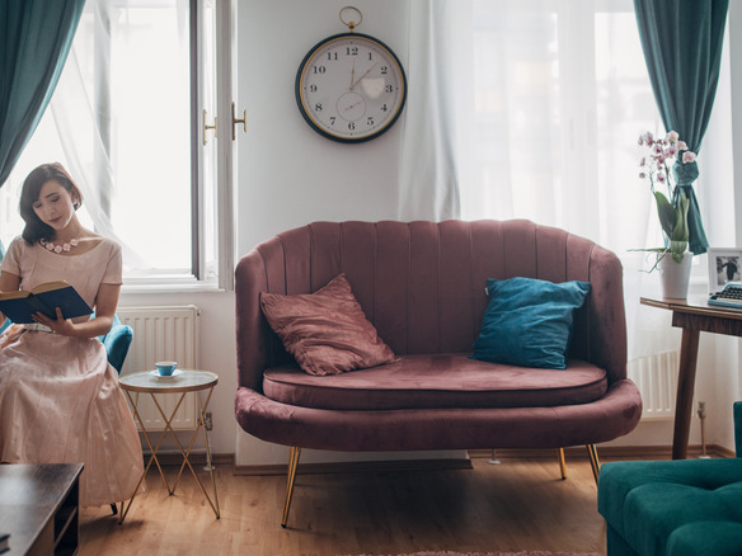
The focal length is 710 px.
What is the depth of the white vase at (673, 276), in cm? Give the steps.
Opposite edges: (671, 254), (671, 300)
Actual size ~ 19.0 cm
Apparent size = 300 - 254 = 46 px
Distance from the camera = focal length * actual size / apparent size = 710 * 19.0 / 46 = 293.3 cm
